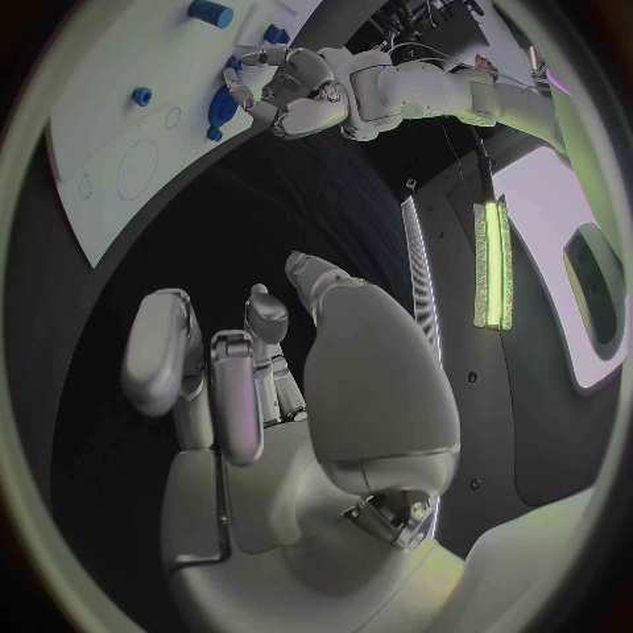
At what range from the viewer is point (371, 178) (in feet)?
6.304

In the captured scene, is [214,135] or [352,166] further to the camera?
[352,166]

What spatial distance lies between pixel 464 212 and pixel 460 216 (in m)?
0.071

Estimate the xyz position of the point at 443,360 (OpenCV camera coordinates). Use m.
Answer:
(1.217, 0.340, 1.377)

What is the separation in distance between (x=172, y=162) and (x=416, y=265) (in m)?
2.442

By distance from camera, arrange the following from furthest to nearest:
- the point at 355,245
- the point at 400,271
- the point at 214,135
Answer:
the point at 400,271 > the point at 355,245 > the point at 214,135

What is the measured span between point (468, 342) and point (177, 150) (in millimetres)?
1986

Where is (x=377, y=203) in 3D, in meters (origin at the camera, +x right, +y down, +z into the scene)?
(0.754, -1.041, 1.843)

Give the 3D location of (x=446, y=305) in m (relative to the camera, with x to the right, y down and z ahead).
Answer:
(1.387, -0.082, 1.549)

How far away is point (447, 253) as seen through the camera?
1684mm

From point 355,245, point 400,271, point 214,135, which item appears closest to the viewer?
point 214,135

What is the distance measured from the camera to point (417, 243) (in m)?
2.121

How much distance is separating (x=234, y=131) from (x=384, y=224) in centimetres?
188.3

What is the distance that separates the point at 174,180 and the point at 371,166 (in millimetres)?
2583

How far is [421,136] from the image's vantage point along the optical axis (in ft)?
5.996

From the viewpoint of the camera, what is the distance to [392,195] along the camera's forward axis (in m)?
2.402

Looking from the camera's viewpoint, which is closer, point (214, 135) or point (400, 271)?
point (214, 135)

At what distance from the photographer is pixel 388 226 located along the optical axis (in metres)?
1.903

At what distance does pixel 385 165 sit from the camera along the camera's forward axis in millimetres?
2286

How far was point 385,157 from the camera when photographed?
2200 millimetres

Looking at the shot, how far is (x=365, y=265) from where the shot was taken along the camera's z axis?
133.9cm

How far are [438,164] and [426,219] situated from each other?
0.919 meters
